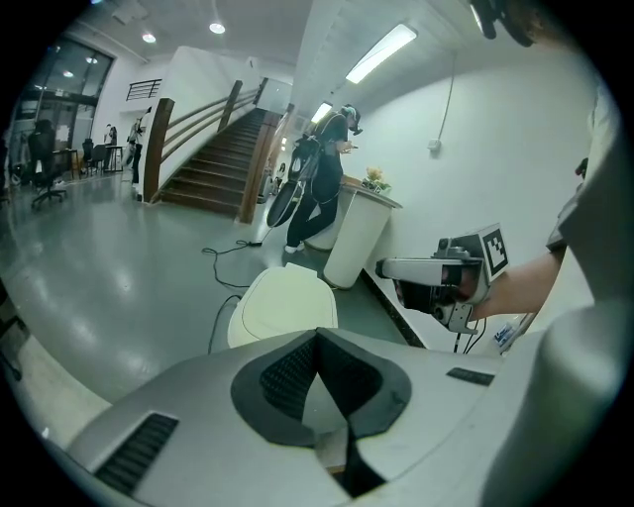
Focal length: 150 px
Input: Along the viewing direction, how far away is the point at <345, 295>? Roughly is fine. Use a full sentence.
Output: Looking through the camera, the point at <345, 295> is about 115 cm away.
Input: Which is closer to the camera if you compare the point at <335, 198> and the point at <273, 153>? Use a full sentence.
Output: Looking at the point at <335, 198> and the point at <273, 153>, what sits nearer the lens is the point at <335, 198>.
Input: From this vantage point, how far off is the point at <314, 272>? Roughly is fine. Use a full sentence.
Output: From where the picture was taken, the point at <314, 272> is about 49 cm away.
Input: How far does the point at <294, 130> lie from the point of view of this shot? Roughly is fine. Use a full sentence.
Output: The point at <294, 130> has a depth from the camera of 400 cm.
